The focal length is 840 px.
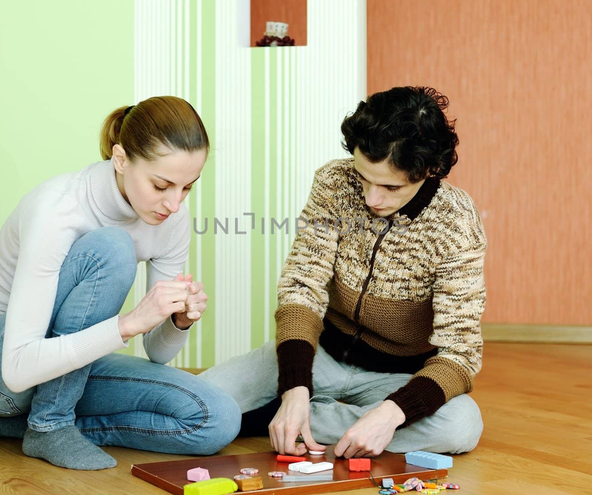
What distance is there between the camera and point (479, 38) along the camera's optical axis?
370cm

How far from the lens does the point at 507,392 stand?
2.54 metres

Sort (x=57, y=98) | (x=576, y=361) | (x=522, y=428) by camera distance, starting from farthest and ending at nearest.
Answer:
(x=576, y=361)
(x=57, y=98)
(x=522, y=428)

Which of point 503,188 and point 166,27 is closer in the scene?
point 166,27

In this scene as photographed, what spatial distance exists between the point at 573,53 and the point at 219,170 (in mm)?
1827

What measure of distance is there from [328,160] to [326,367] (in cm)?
98

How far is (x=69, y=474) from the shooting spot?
154cm

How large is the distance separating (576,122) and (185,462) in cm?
273

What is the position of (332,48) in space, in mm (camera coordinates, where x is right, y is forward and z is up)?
(119, 2689, 644)

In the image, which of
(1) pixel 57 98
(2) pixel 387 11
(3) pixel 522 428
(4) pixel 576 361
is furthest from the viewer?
(2) pixel 387 11

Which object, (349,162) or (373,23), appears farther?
(373,23)

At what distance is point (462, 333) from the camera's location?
66.7 inches

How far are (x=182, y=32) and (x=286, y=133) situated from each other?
47 centimetres

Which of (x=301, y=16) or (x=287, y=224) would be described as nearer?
(x=287, y=224)

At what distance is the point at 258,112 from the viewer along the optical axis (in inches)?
107

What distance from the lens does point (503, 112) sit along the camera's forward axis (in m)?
3.71

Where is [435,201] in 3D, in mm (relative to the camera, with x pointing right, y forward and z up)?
(297, 1774, 98)

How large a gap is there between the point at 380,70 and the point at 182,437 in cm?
251

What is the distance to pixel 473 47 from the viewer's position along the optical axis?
146 inches

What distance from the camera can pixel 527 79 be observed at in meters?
3.68

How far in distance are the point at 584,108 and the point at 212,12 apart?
5.95 ft

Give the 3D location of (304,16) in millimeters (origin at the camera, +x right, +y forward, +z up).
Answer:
(40, 3759, 1044)

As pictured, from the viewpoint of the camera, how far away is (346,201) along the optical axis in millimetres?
1827
